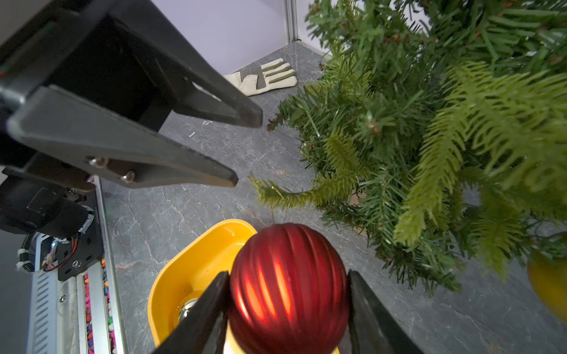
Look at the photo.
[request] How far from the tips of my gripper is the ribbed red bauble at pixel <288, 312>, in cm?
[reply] It's 2.6 cm.
